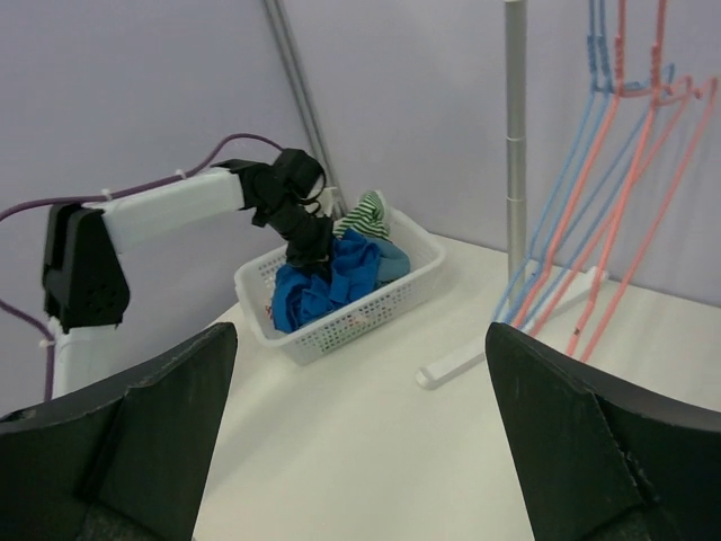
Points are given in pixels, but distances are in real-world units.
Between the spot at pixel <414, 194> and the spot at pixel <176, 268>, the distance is 51.7 centimeters.
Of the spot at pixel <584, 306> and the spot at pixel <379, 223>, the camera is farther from the spot at pixel <379, 223>.
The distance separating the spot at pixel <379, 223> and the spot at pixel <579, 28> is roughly 44.5 centimeters.
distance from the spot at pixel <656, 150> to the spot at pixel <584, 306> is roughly 25.8 centimeters
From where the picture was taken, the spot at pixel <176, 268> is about 89.3 centimeters away.
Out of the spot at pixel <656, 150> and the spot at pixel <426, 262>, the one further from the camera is the spot at pixel <426, 262>.
